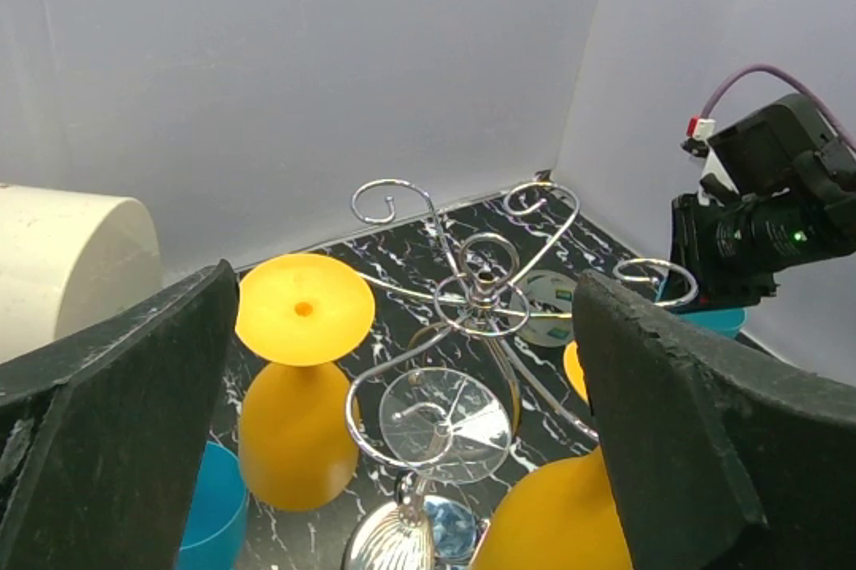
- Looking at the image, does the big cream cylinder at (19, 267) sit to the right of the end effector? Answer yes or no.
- No.
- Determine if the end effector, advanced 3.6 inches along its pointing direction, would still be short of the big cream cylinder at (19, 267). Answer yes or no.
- Yes.
